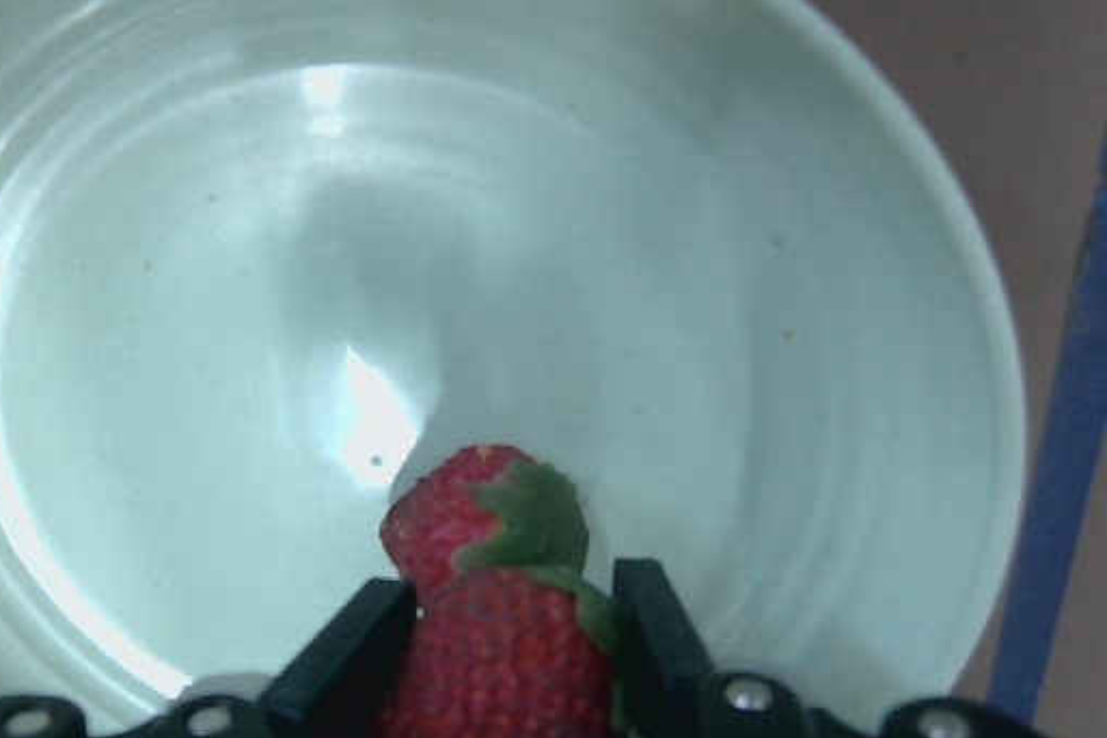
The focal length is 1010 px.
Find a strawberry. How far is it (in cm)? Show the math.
Location: (490, 508)
Endpoints: (383, 540), (575, 497)
Span in pixels = √((575 - 383)² + (540 - 497)²) = 197 px
True span ≈ 3.3 cm
Distance from the camera = focal length × true span / span in pixels = 1010 × 3.3 / 197 = 16.9 cm
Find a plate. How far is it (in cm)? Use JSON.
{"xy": [227, 195], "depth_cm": 15.8}
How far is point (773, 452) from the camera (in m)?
0.165
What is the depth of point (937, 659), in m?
0.161
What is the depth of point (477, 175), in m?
0.152
